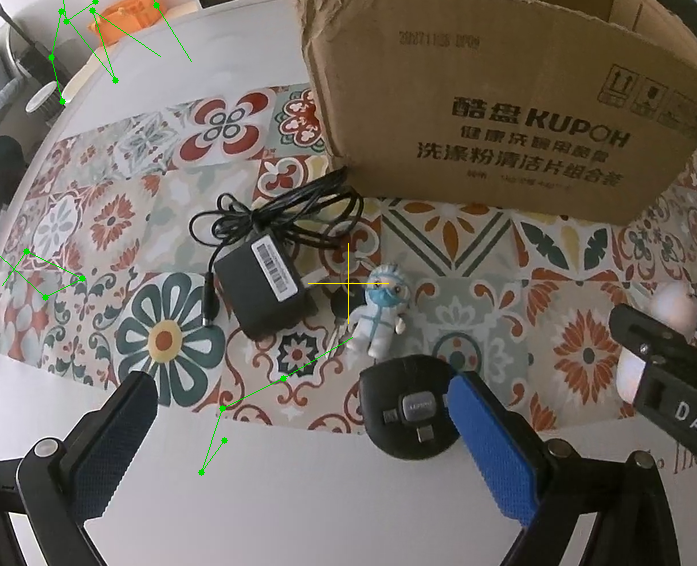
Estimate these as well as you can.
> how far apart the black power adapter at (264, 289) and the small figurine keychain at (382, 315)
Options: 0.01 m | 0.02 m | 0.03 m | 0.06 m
0.06 m
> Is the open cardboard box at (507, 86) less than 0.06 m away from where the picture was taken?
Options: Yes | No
No
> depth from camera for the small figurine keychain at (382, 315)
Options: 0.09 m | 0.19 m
0.19 m
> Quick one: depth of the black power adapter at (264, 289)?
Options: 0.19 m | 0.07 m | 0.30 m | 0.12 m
0.19 m
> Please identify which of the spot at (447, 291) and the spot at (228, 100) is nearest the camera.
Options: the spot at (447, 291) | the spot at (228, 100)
the spot at (447, 291)
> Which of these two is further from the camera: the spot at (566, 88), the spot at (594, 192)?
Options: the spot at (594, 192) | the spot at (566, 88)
the spot at (594, 192)
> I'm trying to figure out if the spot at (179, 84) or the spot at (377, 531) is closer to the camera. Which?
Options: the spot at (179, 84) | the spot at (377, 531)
the spot at (377, 531)
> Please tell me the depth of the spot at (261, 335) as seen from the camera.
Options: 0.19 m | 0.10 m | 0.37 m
0.19 m
